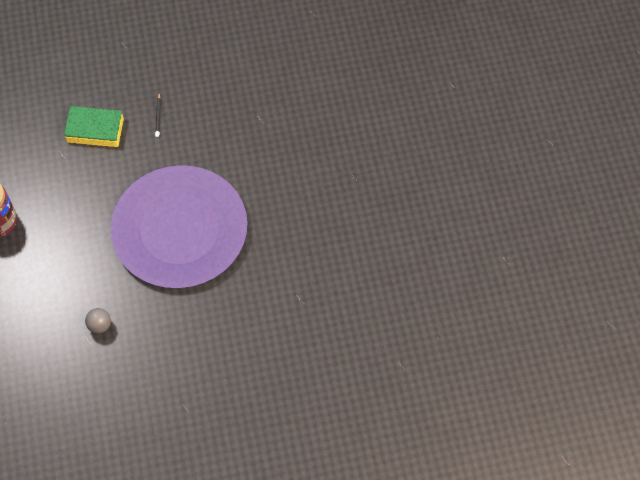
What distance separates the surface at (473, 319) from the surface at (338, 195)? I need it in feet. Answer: ~1.1 feet
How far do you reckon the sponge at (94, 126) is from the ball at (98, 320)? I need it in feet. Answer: ~1.3 feet
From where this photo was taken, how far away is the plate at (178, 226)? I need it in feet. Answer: ~7.2 feet
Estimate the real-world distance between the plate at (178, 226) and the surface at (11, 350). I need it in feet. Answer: ~1.2 feet
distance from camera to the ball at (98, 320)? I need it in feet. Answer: ~6.8 feet
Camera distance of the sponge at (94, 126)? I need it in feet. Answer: ~7.3 feet
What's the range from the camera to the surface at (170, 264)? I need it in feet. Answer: ~7.0 feet
